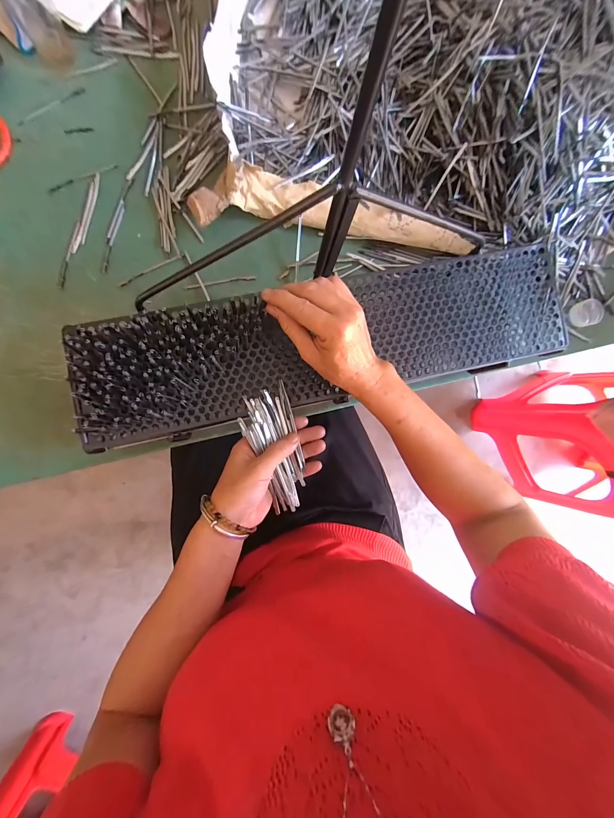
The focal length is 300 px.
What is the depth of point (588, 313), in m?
0.465
